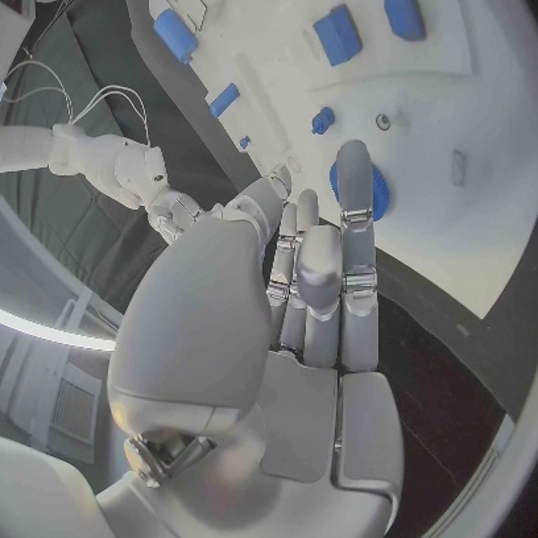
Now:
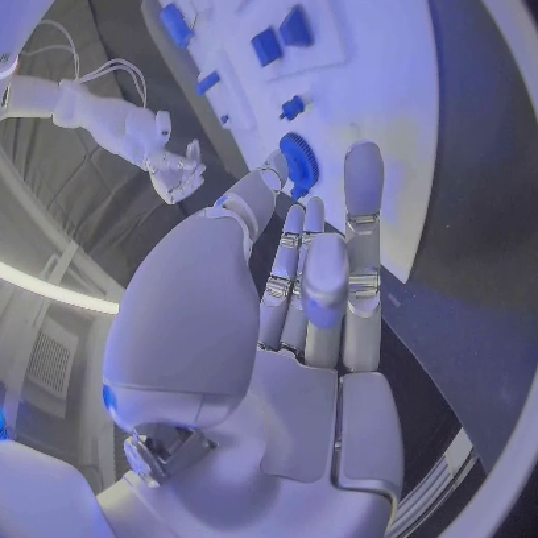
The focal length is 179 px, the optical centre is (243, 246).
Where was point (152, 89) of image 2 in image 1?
[151, 119]
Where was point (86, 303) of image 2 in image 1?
[106, 346]
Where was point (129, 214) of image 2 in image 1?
[142, 253]
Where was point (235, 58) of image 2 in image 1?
[261, 62]
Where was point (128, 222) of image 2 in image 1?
[142, 261]
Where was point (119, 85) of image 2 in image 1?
[117, 121]
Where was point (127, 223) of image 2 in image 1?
[141, 262]
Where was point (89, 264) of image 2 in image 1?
[106, 304]
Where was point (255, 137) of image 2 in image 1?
[285, 160]
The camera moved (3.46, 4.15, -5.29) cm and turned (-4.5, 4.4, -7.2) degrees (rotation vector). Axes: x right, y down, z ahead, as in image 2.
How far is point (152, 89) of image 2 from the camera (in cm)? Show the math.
In image 1: (151, 119)
Lens distortion: too large to triangulate
Estimated depth ~ 82.3 cm
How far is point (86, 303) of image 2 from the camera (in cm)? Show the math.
In image 1: (106, 346)
Lens distortion: too large to triangulate
Estimated depth ~ 132.4 cm
